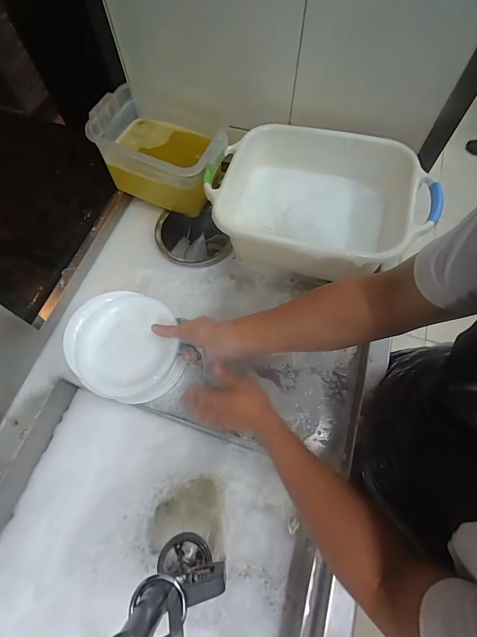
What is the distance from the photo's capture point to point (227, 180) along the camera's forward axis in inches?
26.81

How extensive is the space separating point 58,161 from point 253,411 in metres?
0.763

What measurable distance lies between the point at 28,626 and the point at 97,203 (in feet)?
2.941

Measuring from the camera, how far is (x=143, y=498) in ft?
2.088

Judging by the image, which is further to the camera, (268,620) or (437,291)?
(268,620)

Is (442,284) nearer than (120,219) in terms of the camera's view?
Yes

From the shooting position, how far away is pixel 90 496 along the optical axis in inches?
25.05

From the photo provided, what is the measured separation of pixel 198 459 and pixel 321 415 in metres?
0.270

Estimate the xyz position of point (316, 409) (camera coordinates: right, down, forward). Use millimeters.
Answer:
(147, 171, 615)

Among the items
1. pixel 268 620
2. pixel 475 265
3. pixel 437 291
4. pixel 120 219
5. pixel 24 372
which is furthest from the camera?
pixel 120 219

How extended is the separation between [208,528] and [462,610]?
0.487 m

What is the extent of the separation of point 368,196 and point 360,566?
0.679 metres

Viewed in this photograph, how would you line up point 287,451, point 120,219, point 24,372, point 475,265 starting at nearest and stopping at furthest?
point 475,265
point 287,451
point 24,372
point 120,219

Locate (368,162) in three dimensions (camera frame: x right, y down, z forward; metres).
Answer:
(0.285, -0.342, 0.713)

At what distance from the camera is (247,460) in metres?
0.677

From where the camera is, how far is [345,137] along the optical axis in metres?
0.698

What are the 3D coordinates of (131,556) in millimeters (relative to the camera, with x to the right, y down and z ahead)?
(-195, 436, 595)

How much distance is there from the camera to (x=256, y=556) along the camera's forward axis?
1.997 ft

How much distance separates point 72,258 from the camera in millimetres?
726

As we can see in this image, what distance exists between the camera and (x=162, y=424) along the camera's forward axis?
2.280ft

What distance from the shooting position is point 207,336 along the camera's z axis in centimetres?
55.3

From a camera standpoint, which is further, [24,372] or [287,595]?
[24,372]

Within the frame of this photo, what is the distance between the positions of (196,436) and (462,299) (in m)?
0.548
